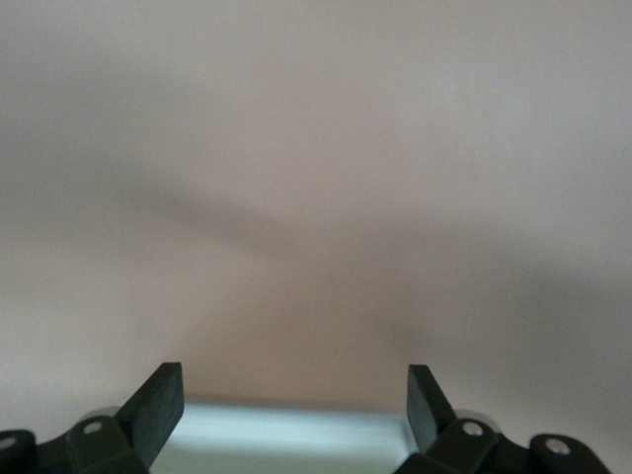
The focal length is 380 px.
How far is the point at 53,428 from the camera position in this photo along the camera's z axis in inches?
15.38

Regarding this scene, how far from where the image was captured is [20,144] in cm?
29.6

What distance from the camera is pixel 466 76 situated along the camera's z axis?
10.97 inches

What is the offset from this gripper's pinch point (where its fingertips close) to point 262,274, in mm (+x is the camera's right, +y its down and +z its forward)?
(-39, -34, 168)

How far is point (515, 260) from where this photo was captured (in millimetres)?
327

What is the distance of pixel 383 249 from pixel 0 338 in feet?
1.193

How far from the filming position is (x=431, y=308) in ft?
1.127

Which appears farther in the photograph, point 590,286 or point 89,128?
point 590,286

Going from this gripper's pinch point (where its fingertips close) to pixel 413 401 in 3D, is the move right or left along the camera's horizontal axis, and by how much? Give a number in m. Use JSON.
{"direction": "right", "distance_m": 0.046}

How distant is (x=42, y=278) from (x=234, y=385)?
0.648ft

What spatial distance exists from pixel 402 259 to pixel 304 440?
0.198 metres

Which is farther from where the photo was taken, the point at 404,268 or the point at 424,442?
the point at 404,268

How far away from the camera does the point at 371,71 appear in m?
0.278

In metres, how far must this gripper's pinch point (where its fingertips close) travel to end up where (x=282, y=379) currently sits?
0.219

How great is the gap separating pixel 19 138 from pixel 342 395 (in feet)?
1.162

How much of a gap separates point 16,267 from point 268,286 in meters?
0.220

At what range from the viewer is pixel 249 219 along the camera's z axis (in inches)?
12.45

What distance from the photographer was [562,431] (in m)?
0.390

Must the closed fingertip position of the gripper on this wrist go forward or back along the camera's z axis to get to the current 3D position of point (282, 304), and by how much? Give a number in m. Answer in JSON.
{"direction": "forward", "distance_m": 0.179}

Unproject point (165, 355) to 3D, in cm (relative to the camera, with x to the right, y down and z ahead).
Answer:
(-14.6, 10.9, 36.1)

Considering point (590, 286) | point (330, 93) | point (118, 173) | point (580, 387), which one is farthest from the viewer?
point (580, 387)

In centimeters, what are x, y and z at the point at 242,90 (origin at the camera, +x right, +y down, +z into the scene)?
(-5.7, -11.2, 28.3)

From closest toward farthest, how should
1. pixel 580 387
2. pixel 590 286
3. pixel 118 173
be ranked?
pixel 118 173 → pixel 590 286 → pixel 580 387

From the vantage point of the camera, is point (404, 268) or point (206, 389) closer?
point (404, 268)

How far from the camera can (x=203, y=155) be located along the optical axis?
0.299 meters

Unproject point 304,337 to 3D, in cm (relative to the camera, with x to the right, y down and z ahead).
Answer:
(-1.3, 8.9, 35.4)

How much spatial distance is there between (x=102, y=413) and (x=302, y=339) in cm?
22.1
